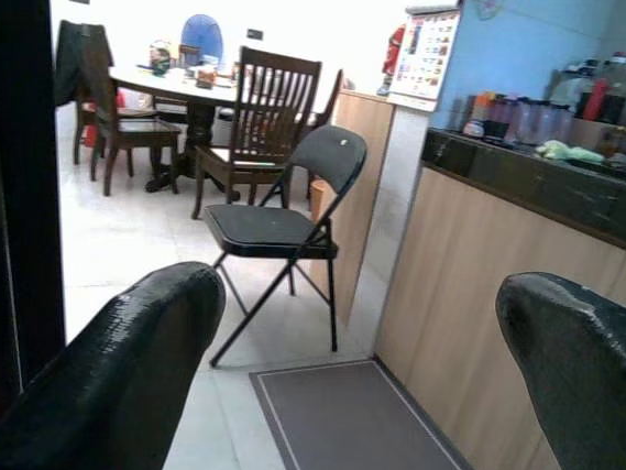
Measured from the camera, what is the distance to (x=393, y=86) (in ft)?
4.75

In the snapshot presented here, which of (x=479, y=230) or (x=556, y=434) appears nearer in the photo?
(x=556, y=434)

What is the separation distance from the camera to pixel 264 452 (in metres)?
1.09

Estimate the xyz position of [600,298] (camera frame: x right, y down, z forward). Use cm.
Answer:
(5.1, 1.1, 7.8)

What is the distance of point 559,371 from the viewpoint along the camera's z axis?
8.0cm

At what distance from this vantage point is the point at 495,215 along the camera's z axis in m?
1.05

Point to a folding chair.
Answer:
(279, 229)

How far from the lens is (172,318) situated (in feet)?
0.26

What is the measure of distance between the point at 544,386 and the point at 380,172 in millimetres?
1434

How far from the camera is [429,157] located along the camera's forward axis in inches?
50.04

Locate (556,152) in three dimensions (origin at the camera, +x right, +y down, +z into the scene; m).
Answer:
(0.645, -0.218, 1.172)

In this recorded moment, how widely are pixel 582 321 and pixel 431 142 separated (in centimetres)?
125.6

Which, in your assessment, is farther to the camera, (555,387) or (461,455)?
(461,455)

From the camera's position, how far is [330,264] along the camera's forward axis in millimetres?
1438

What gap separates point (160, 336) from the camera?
0.240ft

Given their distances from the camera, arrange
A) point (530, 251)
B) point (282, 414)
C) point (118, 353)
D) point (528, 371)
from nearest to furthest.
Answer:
point (118, 353)
point (528, 371)
point (530, 251)
point (282, 414)

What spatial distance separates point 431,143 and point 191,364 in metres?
1.26

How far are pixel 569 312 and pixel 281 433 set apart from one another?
119.0cm
